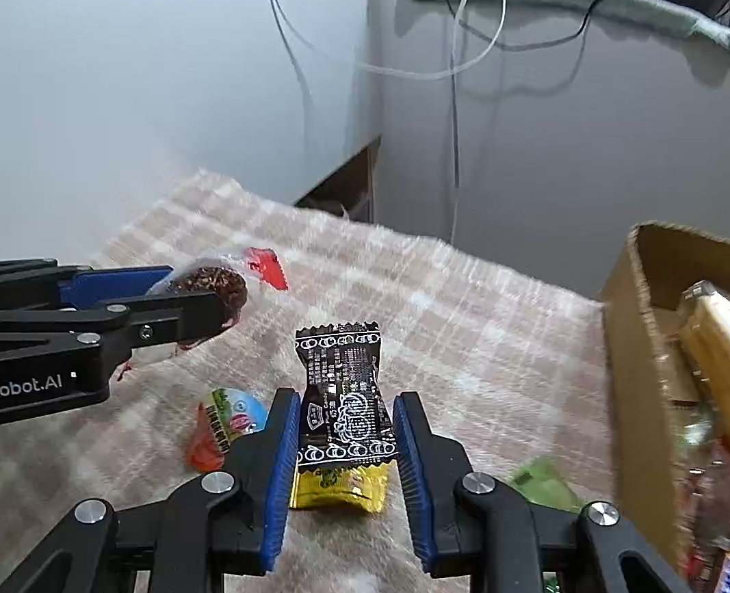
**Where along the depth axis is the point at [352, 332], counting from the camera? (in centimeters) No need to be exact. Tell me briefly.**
Maybe 14 centimetres.

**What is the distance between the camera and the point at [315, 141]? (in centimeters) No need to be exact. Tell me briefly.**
I'd say 54 centimetres.

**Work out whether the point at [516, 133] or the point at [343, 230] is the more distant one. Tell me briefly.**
the point at [516, 133]

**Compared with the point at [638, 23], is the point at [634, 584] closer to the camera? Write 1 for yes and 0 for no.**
1

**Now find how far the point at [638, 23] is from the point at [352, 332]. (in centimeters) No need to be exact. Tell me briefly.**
roughly 55 centimetres

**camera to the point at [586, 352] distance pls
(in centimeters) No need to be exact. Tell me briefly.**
Roughly 22 centimetres.

